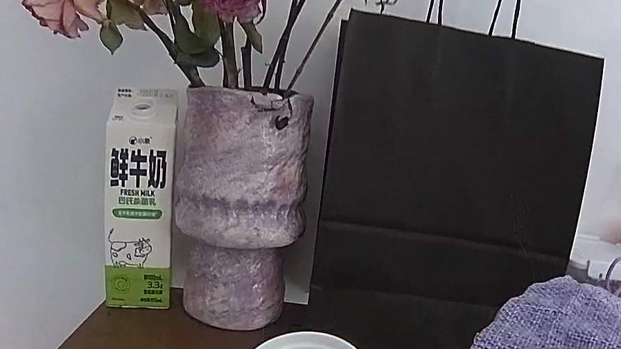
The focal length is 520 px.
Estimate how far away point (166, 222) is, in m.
0.519
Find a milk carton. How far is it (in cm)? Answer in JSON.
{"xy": [144, 114], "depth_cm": 48.6}
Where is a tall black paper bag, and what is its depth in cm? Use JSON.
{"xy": [459, 142], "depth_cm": 46.1}
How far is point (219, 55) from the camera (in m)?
0.443
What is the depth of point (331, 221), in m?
0.484
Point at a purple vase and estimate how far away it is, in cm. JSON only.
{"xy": [240, 186], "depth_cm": 46.5}
